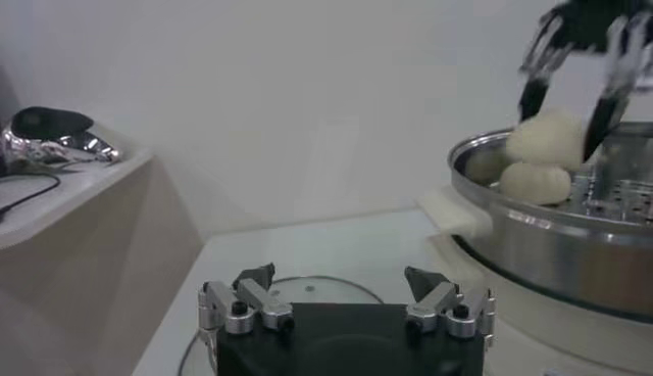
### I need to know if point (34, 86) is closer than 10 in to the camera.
Nope.

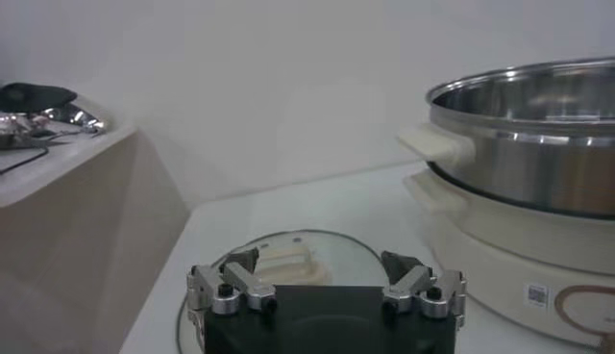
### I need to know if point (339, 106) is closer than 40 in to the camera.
Yep.

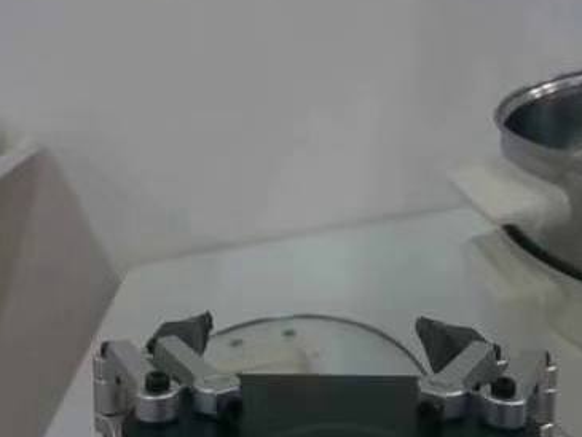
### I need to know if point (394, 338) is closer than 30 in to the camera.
Yep.

